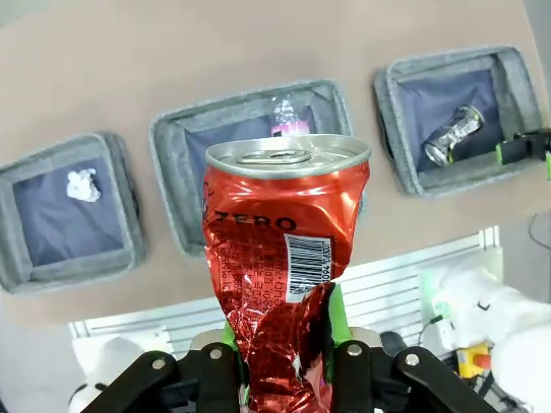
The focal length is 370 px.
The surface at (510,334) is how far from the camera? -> I'd say 50.0 cm.
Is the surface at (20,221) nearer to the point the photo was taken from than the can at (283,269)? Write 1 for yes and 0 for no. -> 0
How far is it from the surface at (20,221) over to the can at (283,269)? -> The distance is about 65.9 cm.
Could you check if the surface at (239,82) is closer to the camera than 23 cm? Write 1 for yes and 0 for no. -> 0
